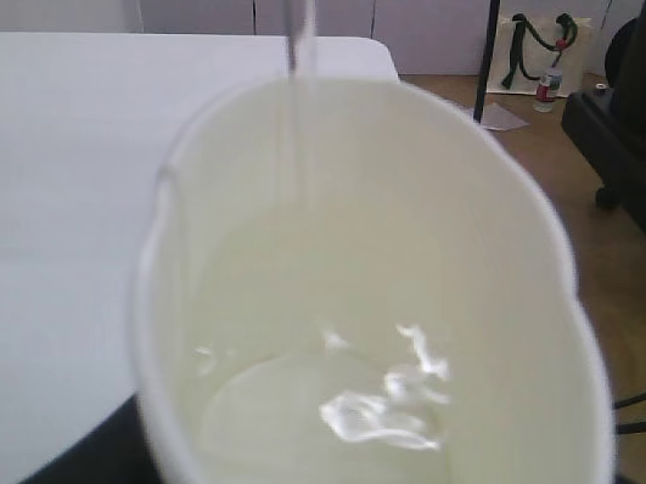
Question: distance from camera to the surface at column 131, row 28? Reply in plain English.
Answer: Estimated at 1.83 m.

Question: 3 m: is the surface at column 262, row 16 farther than that from the camera? Return a boolean.
Answer: False

Question: depth of the surface at column 112, row 68
Reply in plain English.
Answer: Roughly 0.47 m from the viewpoint.

Question: Estimate the distance between the camera and the surface at column 398, row 31. Reply in plain English.
Answer: 2.04 m or so.

Question: Which sits in front relative to the camera, the surface at column 507, row 12 or the surface at column 28, row 20? Reply in plain English.
Answer: The surface at column 28, row 20, I think.

Question: Could you estimate how far the surface at column 537, row 136 is from the camera? Reply in plain English.
Answer: It's about 1.87 m away.

Question: Checking: how far is the surface at column 398, row 31 from the surface at column 262, row 16? Reply in plain English.
Answer: They're about 0.46 m apart.

